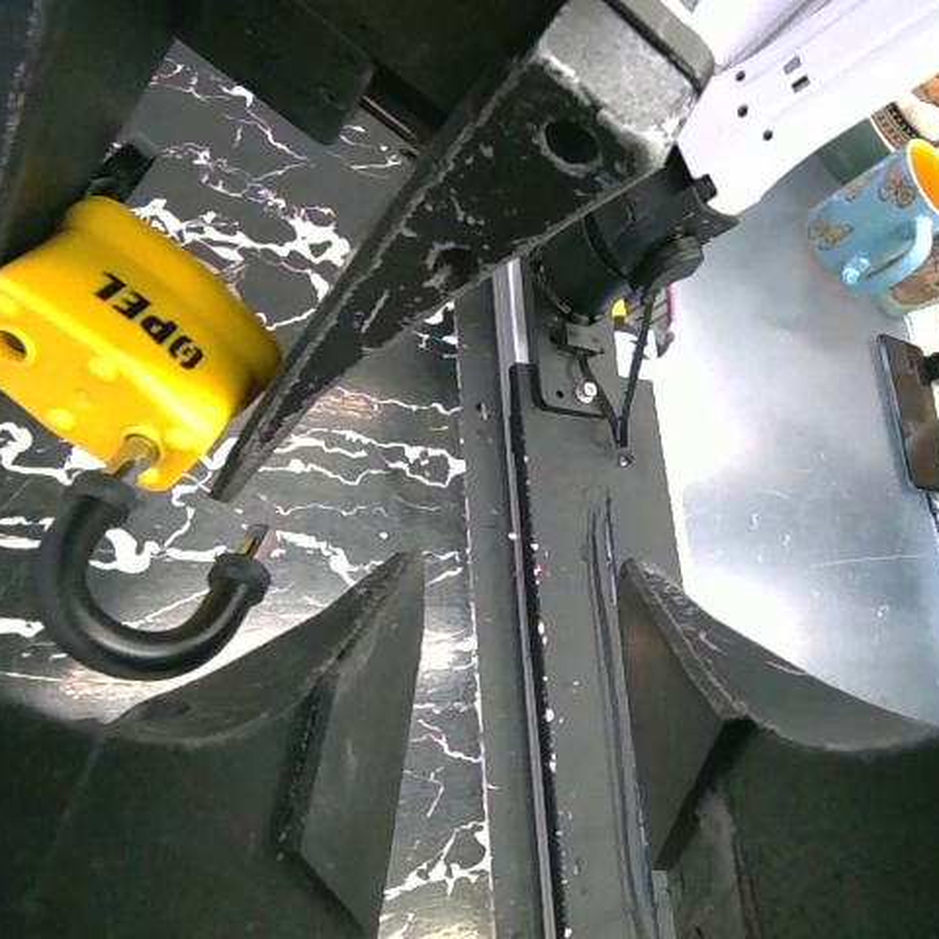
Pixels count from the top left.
Which way is the yellow padlock at (106, 331) from the fingertips, left or right, and how far? Use metres.
0.072 m left

Quick check: fingertips to the yellow padlock at (106, 331), along the approach axis, how far? Use metres.
around 0.022 m

